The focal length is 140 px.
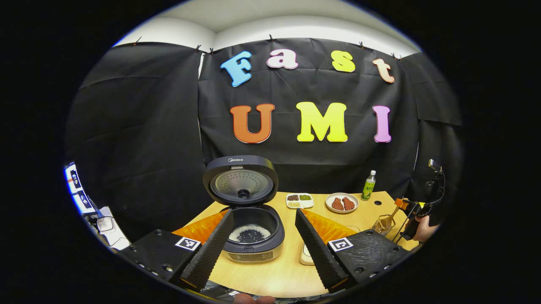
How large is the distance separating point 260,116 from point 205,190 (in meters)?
0.790

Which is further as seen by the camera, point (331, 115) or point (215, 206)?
point (331, 115)

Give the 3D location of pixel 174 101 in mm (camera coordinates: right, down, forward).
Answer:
(-654, -406, 700)

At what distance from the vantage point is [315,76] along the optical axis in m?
0.725

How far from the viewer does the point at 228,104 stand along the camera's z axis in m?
0.905

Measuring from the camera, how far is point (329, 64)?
67.3 centimetres

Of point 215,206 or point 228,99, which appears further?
point 228,99

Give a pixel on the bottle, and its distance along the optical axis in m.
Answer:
(368, 185), 0.582 m

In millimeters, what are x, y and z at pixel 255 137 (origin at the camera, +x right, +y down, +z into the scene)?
(-94, -125, 908)

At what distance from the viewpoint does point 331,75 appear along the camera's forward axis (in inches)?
27.45

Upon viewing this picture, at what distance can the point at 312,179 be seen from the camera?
0.850m

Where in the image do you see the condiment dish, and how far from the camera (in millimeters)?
(299, 200), 687 millimeters

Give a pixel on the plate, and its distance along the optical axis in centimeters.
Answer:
(342, 202), 60.5 centimeters

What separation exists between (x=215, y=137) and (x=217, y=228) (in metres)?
0.956

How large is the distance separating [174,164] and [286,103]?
0.891 metres

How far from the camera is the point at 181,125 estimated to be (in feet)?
2.580

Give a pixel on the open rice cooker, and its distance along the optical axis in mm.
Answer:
(249, 210), 433 mm

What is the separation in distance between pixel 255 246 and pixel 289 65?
3.586 ft

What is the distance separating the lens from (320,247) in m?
0.067

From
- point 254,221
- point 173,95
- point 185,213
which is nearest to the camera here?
point 254,221

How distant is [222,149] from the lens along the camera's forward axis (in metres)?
0.965

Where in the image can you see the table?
(271,275)
